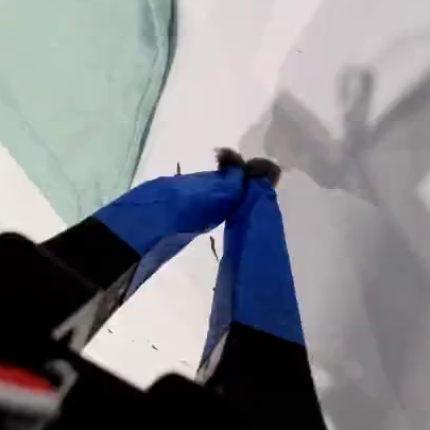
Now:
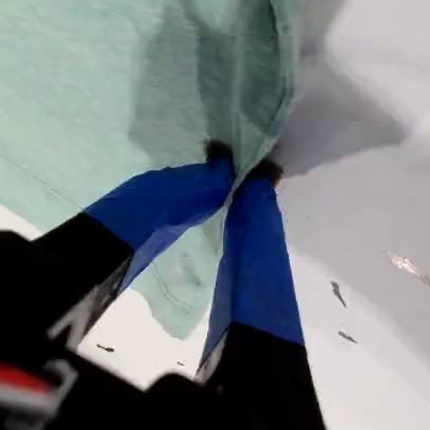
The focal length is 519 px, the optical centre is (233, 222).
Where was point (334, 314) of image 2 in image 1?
[197, 261]
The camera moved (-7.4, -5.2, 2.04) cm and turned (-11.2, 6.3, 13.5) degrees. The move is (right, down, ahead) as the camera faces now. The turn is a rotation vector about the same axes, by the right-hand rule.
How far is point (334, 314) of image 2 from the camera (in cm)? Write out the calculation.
Same point in image 1: (197, 261)
Lens distortion: small
Corrected for the turn = (197, 261) rotated by (11.2, -6.3, -13.5) degrees = (137, 174)
Disparity in x = 137 - 334 = -197 px
Pixels from centre = 137 - 233 = -96 px
Depth = (focal length × move right - pixels from centre × move ahead) / disparity = (519 × (-7.4) - (-96) × 2.04) / (-197) = (-3840.6 - (-195.84)) / (-197) = -3644.76 / (-197) = 18.5 cm
